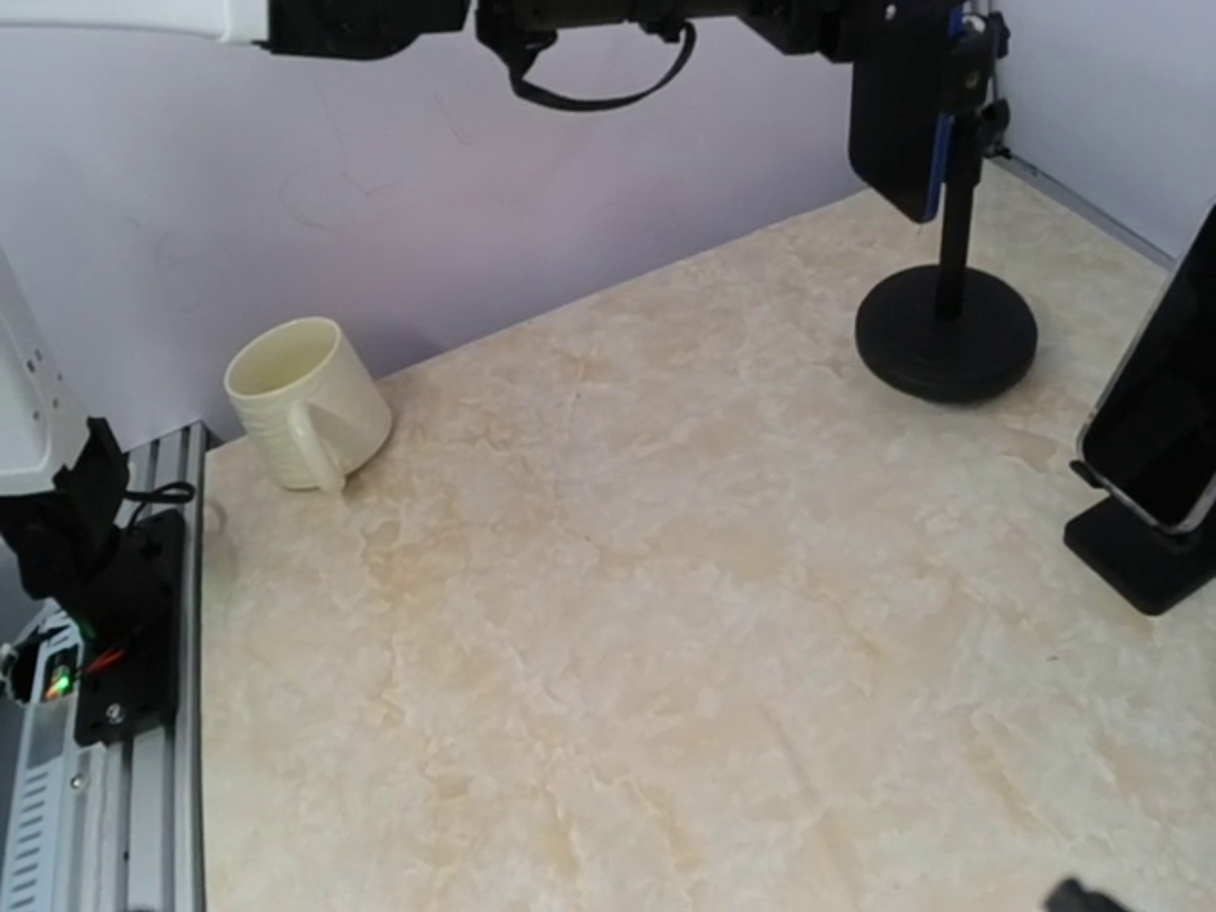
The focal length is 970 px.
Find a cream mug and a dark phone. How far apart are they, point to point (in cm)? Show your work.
Cream mug: at (314, 413), depth: about 63.4 cm
Dark phone: at (901, 128), depth: about 44.2 cm
Difference in the image plane: about 36.0 cm
Depth difference = 63.4 - 44.2 = 19.2 cm
Distance = sqrt(difference in the image plane^2 + depth difference^2) = sqrt(36.0^2 + 19.2^2) = 40.8 cm
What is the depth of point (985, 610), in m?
0.463
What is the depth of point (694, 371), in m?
0.667
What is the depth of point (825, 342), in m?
0.655
